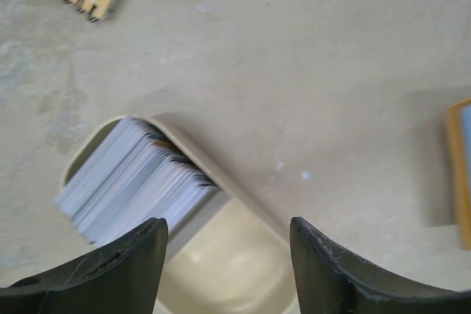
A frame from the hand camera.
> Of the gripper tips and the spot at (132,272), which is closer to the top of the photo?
the gripper tips
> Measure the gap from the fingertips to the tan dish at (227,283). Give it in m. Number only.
0.135
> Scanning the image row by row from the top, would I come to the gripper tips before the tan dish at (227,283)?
yes
